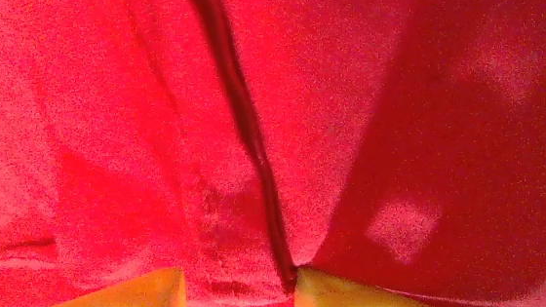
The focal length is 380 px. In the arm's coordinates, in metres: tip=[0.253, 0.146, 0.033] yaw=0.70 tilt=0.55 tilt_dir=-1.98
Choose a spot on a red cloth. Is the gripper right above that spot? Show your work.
Red cloth: pixel (366, 112)
Where the gripper would land: (255, 259)
Gap right in the picture ≈ 0.016 m
Gap up in the picture ≈ 0.043 m
Picture right, in the arm's axes = (cos(yaw), sin(yaw)) = (cos(0.70), sin(0.70)) = (0.765, 0.644)
Picture up, in the arm's axes = (-sin(yaw), cos(yaw)) = (-0.644, 0.765)
Move = gap right · picture right + gap up · picture up = 0.016 · (0.765, 0.644) + 0.043 · (-0.644, 0.765) = (-0.015, 0.043) m
New position = tip + move = (0.253, 0.146) + (-0.015, 0.043) = (0.238, 0.189) m
Length of the move = √((-0.015)² + 0.043²) = 0.046 m
Lined up (within 0.02 m)? 0.046 ≥ 0.02, so no
